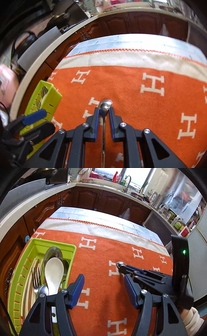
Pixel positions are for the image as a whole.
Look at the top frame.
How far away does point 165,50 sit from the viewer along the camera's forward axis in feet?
0.517

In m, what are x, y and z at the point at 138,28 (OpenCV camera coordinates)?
(0.391, -0.689, 0.637)

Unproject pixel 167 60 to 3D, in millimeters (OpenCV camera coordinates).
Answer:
(156, -69, 136)

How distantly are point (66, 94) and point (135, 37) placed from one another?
11.99 inches

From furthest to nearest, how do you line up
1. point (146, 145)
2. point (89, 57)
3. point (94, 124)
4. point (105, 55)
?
1. point (89, 57)
2. point (105, 55)
3. point (94, 124)
4. point (146, 145)

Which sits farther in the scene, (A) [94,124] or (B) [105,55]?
(B) [105,55]

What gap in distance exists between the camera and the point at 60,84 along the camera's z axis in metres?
0.221

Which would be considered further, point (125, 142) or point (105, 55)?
point (105, 55)

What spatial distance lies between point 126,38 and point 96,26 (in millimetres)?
674

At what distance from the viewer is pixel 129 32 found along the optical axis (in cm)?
72.5

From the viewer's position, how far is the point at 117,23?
2.204ft

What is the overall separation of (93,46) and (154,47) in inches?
9.05

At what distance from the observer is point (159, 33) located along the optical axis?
55.8 centimetres

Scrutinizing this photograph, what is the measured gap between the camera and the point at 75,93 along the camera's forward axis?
0.586ft

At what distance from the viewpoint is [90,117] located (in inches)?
3.78

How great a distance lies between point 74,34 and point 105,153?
66.2 centimetres

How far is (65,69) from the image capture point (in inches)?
10.21
